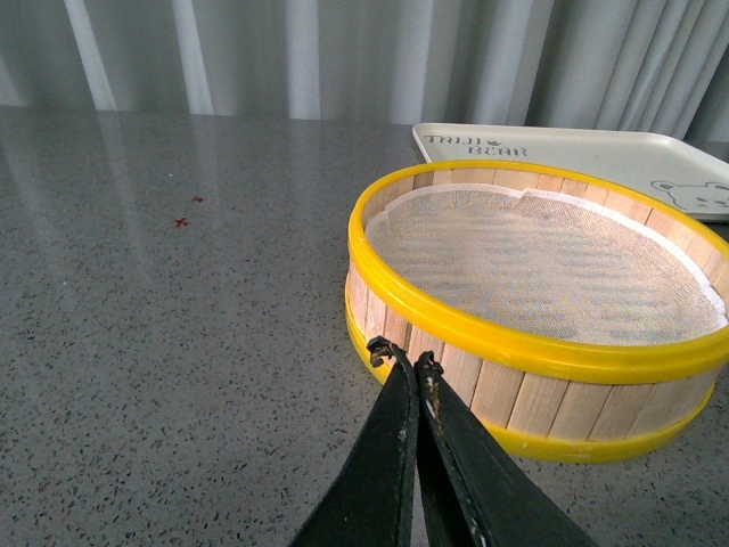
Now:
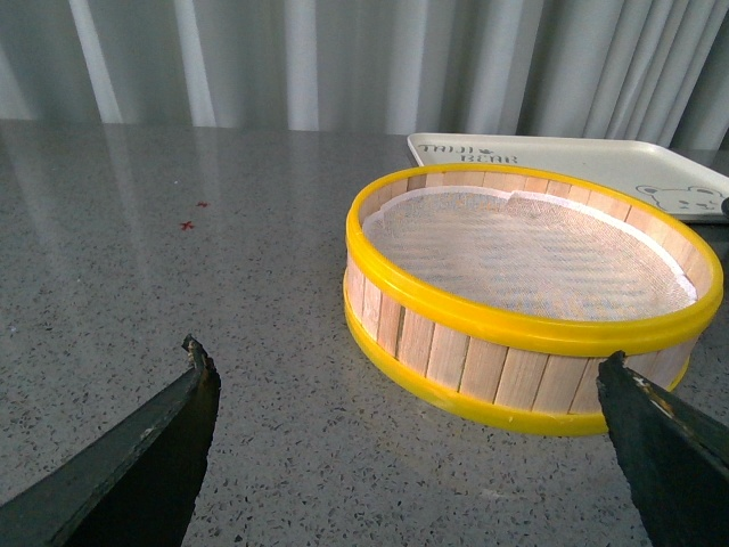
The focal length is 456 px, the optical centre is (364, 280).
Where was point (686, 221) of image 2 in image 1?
[705, 221]
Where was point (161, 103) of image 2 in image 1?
[157, 89]
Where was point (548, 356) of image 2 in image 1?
[568, 382]
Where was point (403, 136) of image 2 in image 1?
[408, 126]
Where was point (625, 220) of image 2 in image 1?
[646, 223]
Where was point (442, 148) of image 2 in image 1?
[448, 139]
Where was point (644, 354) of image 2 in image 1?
[673, 381]
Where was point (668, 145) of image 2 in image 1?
[683, 137]
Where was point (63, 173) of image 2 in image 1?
[53, 164]
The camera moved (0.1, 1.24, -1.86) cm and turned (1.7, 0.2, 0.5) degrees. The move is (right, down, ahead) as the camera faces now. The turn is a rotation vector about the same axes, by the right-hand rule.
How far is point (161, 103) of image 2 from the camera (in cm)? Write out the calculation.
Same point in image 1: (157, 89)
Lens distortion: small
Without the rotation = (157, 89) rotated by (-1.7, -0.2, -0.5) degrees = (156, 106)
Disparity in x = 156 - 161 = -5 px, too small to triangulate
Estimated depth ≈ 70.0 cm
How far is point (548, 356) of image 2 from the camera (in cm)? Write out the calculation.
Same point in image 1: (568, 382)
Lens distortion: small
Without the rotation = (568, 382) rotated by (-1.7, -0.2, -0.5) degrees = (568, 394)
Disparity in y = 394 - 356 = 38 px
Pixels from centre = 394 - 280 = 114 px
Depth = (focal length × move down - pixels from centre × move ahead) / disparity = (456 × 1.24 - 114 × (-1.86)) / 38 = (565.44 - (-212.04)) / 38 = 777.48 / 38 = 20.5 cm
